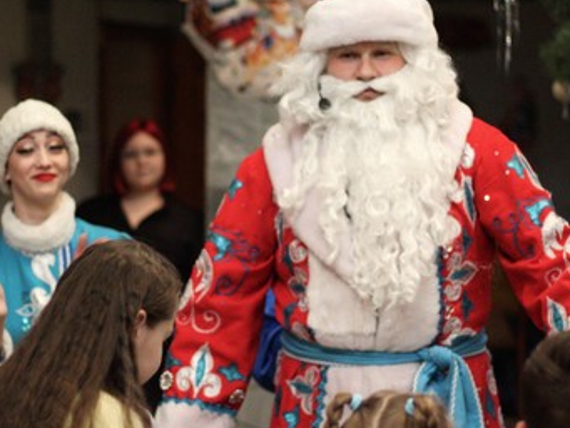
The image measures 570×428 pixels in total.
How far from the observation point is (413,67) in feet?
11.1

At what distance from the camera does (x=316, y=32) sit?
339 cm

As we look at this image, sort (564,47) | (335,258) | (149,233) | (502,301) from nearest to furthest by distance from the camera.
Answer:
(335,258) → (564,47) → (149,233) → (502,301)

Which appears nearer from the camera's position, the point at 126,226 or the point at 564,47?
the point at 564,47

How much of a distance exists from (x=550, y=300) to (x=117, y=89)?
4952 millimetres

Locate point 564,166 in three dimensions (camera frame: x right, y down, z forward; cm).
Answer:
(158, -27, 898)

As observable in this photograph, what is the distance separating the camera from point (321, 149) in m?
3.40

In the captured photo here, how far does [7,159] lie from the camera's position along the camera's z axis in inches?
169

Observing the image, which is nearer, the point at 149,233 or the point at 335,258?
the point at 335,258

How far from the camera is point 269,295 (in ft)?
11.5

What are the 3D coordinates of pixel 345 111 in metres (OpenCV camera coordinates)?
(0.13, -0.22, 3.37)

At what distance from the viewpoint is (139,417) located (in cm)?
246

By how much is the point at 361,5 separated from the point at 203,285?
694 millimetres

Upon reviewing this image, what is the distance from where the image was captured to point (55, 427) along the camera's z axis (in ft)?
7.67

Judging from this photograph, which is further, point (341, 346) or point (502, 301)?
point (502, 301)

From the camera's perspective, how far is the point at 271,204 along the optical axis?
3435 mm

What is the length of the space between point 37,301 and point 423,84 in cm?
124

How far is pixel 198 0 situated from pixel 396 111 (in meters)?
1.47

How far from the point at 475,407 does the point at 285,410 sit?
414 mm

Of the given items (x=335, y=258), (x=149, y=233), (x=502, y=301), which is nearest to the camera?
(x=335, y=258)

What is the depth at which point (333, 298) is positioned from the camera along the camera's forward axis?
3.29m

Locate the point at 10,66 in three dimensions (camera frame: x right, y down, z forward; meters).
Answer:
(-1.27, -0.69, 7.27)

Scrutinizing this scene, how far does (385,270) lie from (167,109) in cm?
513
